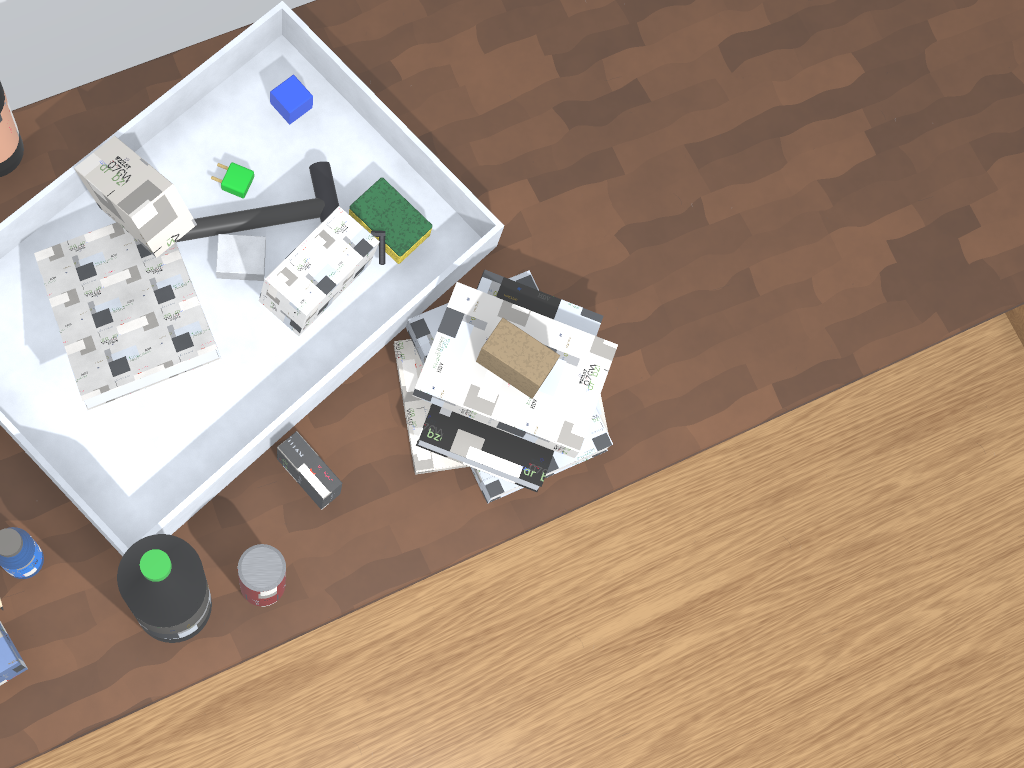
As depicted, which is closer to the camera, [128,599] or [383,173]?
[128,599]

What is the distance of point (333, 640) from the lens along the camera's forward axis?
8.779ft

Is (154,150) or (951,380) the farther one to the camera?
(951,380)

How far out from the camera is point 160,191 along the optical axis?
6.282 feet

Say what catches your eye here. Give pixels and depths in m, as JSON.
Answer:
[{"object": "bottle", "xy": [165, 587], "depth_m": 1.672}, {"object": "box", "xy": [309, 470], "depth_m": 1.934}]

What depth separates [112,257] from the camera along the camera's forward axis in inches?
77.60

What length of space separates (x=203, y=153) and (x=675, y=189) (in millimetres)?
607

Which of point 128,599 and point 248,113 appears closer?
point 128,599

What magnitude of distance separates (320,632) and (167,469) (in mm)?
767

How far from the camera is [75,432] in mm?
1974

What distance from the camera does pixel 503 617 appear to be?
2723 mm

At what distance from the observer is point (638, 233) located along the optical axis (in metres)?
2.142

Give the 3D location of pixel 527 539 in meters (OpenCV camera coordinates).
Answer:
(0.026, 0.259, 2.762)

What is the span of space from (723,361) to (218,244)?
25.57 inches

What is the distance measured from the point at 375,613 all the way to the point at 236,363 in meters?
0.791

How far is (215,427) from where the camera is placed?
6.557 ft

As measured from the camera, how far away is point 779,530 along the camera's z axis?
2.826 metres

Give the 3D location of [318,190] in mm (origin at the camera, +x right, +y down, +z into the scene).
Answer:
(-241, -241, 2070)
